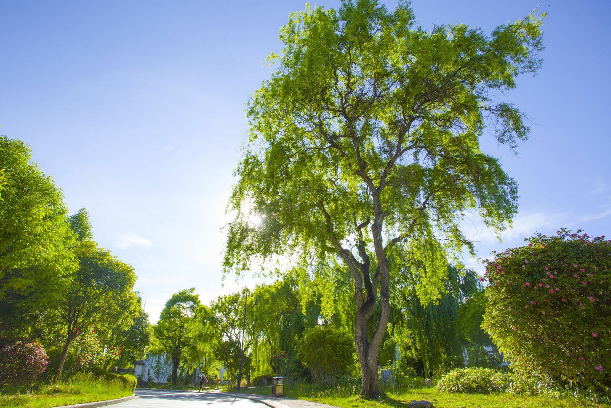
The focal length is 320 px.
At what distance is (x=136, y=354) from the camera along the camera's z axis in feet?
115

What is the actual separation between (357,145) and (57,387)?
47.0 feet

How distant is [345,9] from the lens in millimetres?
12940

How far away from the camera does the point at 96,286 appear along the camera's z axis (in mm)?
18430

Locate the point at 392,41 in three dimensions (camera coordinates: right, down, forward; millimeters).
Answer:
(3461, -6508, 12861)

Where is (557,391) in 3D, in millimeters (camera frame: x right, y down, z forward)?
(6540, 4858, 8449)

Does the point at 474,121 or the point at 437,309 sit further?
the point at 437,309

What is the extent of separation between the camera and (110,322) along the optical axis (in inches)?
779

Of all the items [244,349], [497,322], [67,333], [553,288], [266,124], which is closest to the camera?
[553,288]

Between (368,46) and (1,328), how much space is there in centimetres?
1941

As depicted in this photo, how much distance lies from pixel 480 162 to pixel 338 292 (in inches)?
456

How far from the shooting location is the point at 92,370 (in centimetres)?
1965

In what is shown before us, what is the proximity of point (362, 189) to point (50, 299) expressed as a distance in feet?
44.3

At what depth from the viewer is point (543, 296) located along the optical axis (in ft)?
26.8

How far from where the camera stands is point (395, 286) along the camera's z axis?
21380 millimetres

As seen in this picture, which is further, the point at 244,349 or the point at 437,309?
the point at 244,349

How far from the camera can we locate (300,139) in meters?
14.3

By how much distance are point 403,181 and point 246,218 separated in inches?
267

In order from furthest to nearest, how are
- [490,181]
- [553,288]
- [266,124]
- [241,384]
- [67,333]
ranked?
[241,384], [67,333], [266,124], [490,181], [553,288]

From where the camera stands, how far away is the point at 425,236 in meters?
13.5

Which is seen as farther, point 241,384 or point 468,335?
point 241,384

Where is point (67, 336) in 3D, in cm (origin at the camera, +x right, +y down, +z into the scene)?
(-1339, 746, 1816)

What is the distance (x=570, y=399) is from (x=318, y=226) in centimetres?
851
